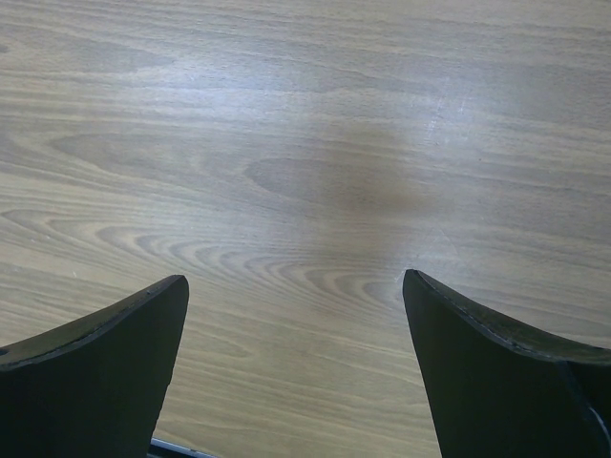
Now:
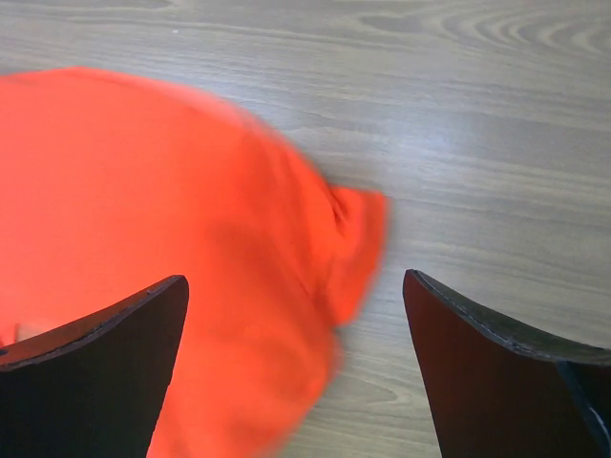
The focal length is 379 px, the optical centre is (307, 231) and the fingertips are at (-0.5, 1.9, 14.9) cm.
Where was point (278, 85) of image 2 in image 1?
[309, 37]
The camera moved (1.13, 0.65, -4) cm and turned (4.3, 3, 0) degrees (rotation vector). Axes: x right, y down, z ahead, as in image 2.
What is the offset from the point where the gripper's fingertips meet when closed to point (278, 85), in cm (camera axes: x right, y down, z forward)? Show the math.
Match in image 1: (309, 37)
Lens distortion: small
With the camera's turn undone = (309, 37) rotated by (-4.3, -3, 0) degrees = (289, 71)
Disparity in y = 71 − 85 = -14 px
Pixels from centre = 71 − 231 = -160 px
Depth = (focal length × move down − pixels from centre × move ahead) ÷ disparity = (379 × 0.65 − (-160) × (-4)) ÷ (-14) = (246.35 − 640) ÷ (-14) = -393.65 ÷ (-14) = 28.1 cm
Right of the camera = (x − centre x) × depth ÷ focal length = (278 − 307) × 28.1 ÷ 379 = -2.2 cm
Down from the camera = (y − centre y) × depth ÷ focal length = (85 − 231) × 28.1 ÷ 379 = -10.8 cm
Offset = (right, down, depth) − fingertips = (-2.2, -10.8, 28.1) − (-0.5, 1.9, 14.9) = (-1.7, -12.7, 13.2) cm
Is that point where the fingertips would close? no
